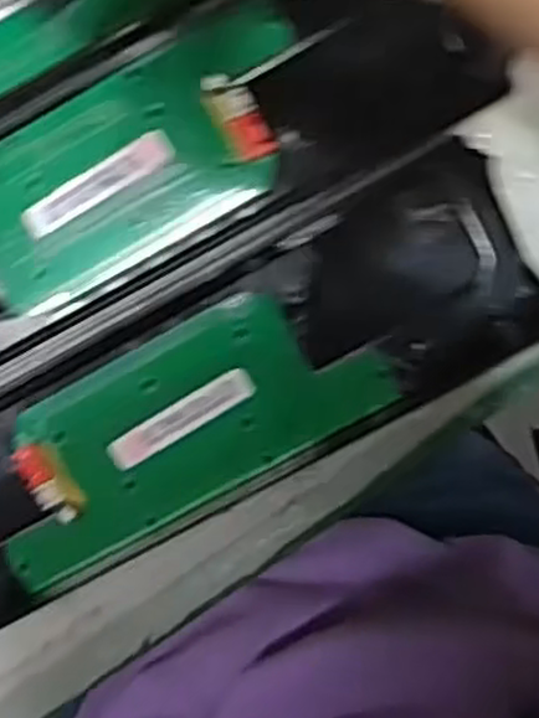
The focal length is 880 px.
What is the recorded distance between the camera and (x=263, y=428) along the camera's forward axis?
0.287 m

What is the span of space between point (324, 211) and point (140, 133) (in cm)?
6.3

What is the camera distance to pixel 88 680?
309 mm

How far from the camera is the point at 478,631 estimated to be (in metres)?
0.310

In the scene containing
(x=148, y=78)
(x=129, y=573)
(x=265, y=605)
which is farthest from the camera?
(x=265, y=605)

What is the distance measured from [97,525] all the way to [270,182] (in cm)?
12.4

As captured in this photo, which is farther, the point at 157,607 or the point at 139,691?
the point at 139,691

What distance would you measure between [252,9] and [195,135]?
0.042 meters

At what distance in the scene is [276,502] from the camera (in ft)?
0.984

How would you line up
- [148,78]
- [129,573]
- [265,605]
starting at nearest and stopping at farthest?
1. [148,78]
2. [129,573]
3. [265,605]

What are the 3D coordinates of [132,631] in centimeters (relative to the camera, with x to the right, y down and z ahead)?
(-4.8, 9.6, 30.7)

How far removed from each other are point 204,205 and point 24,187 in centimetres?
5.7

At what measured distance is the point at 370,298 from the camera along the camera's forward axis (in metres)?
0.290

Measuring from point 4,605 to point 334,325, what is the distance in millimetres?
142

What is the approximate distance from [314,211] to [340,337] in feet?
0.138

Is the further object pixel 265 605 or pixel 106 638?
pixel 265 605

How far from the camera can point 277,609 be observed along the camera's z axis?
403 mm

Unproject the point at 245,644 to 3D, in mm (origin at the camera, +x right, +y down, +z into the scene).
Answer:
(-11, 129, 397)

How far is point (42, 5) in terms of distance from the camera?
0.896ft

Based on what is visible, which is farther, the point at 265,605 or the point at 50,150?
the point at 265,605

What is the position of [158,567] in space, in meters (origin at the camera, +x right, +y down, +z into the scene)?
(-0.038, 0.072, 0.302)

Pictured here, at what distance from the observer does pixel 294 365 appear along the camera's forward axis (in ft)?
0.935

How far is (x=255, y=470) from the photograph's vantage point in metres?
0.290
